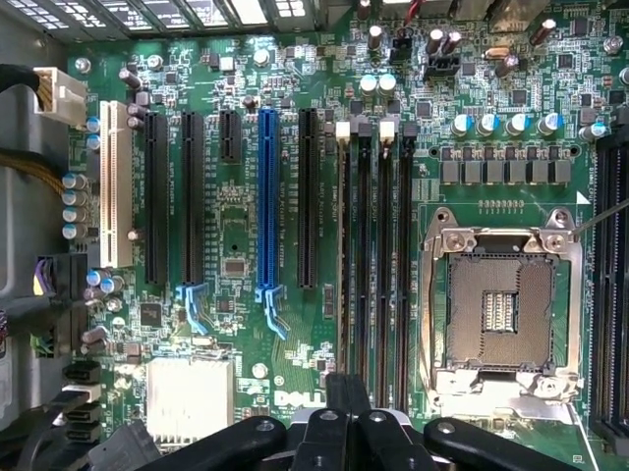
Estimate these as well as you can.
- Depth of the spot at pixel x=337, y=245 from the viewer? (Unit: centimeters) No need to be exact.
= 20
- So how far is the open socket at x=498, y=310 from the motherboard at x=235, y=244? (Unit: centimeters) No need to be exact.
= 14
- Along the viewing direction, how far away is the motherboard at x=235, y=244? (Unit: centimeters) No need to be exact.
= 21
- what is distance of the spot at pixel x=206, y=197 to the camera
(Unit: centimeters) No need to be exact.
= 21
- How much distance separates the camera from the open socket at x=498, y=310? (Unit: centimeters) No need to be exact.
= 19
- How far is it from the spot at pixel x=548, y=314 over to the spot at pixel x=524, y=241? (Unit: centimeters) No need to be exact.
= 4
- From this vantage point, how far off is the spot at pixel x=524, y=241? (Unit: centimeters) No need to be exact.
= 19
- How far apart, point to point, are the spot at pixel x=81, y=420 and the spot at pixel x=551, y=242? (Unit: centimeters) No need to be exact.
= 26
